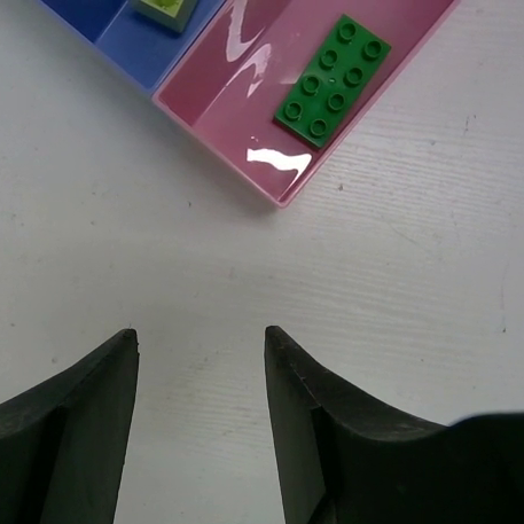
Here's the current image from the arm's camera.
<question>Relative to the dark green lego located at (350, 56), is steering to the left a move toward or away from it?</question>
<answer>Away from.</answer>
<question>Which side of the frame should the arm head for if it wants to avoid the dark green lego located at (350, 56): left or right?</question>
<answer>Left.</answer>
